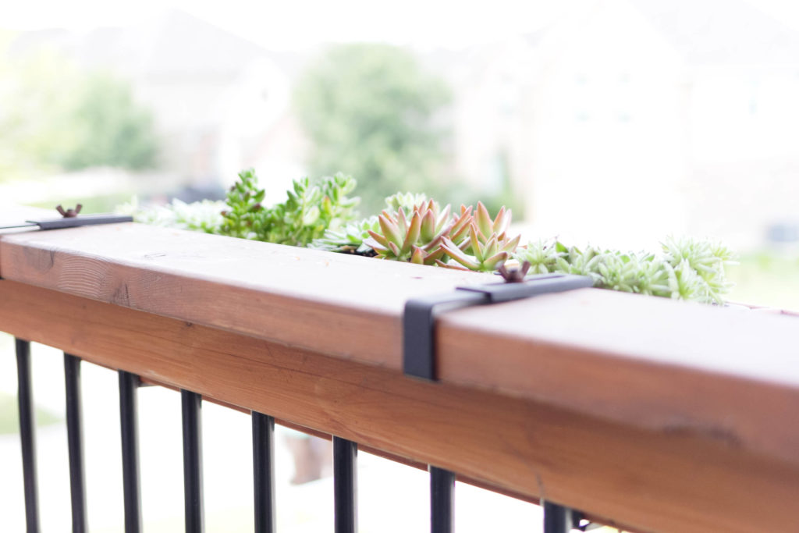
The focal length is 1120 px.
The camera's distance to the pink-tipped succulent near [417, 233] comes out to 995 millimetres.
Checking the spiky green succulent near [640, 268] against the black metal bracket near [466, 298], the one with less depth is the black metal bracket.
Measured from the camera, the point at [52, 310] is 1029 millimetres away.
The photo places the point at [537, 390] at a depth of 651 millimetres.
